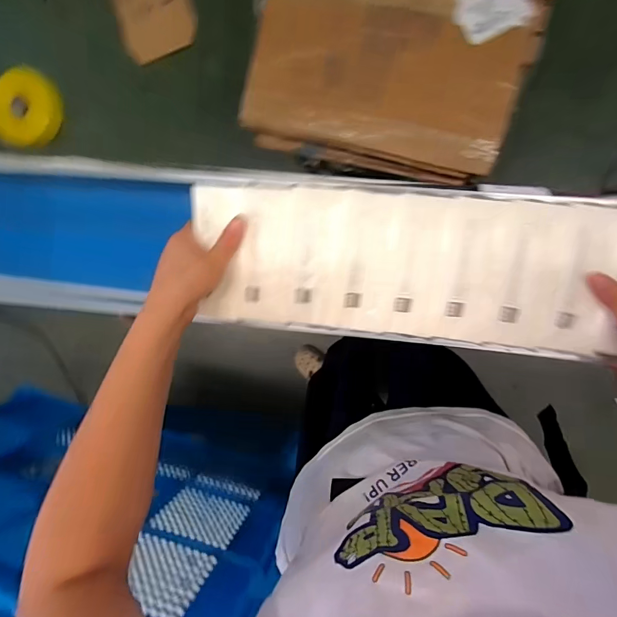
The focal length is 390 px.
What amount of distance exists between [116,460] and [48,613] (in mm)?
103

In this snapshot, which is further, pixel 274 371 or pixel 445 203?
pixel 274 371

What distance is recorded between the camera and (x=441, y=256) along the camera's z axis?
36.9 cm

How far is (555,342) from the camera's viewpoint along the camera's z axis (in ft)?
1.19

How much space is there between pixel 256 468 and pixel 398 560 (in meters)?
1.33

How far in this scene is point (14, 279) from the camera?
0.66m

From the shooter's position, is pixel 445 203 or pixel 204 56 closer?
pixel 445 203

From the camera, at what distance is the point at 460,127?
0.78m

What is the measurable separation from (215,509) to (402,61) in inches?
37.94

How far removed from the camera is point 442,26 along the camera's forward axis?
2.497 feet

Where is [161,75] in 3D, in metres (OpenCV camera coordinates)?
(-0.566, -0.902, 1.590)

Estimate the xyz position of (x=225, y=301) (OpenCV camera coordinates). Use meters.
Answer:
(-0.087, -0.007, 0.424)

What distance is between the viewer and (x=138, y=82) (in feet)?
5.35

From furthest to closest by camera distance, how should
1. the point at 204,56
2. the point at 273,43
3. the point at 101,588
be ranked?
1. the point at 204,56
2. the point at 273,43
3. the point at 101,588

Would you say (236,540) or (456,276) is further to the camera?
(236,540)

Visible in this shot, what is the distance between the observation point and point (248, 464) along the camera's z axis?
144.8 cm

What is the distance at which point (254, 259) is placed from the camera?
16.24 inches

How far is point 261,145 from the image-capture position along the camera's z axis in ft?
3.03

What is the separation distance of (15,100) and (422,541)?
2.17 meters

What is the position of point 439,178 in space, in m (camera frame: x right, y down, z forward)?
(0.278, -0.273, 0.812)

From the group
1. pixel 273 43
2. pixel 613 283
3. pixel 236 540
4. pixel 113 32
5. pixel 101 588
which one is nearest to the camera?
pixel 101 588

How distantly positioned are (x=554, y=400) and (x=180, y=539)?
947mm

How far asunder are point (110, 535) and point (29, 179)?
0.56m
